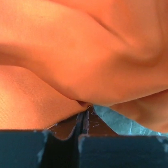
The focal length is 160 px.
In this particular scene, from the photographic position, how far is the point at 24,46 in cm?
10.5

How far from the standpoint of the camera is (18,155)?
0.031m

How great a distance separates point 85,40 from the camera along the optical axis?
4.35 inches

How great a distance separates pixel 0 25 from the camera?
97 mm

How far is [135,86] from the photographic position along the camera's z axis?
0.109m

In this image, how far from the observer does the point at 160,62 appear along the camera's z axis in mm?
106

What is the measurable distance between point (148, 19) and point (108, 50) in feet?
0.112

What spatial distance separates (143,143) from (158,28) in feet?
0.315

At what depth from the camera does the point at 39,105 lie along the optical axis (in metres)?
0.096

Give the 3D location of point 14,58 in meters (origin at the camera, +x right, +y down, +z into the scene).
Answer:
(-0.047, -0.017, 0.109)

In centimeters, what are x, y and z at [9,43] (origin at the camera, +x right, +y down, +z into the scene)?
(-4.7, -2.6, 10.2)

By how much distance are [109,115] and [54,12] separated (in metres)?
0.104

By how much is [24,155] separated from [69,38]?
3.57 inches

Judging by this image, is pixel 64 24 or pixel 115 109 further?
pixel 115 109

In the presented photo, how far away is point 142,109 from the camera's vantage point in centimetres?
12.3

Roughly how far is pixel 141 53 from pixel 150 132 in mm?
95

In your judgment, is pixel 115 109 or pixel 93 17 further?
pixel 115 109

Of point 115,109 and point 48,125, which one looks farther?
point 115,109

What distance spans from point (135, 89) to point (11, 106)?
0.079 metres

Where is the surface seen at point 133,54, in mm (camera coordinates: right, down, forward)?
(34, -21, 109)

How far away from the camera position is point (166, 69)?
10.3 cm
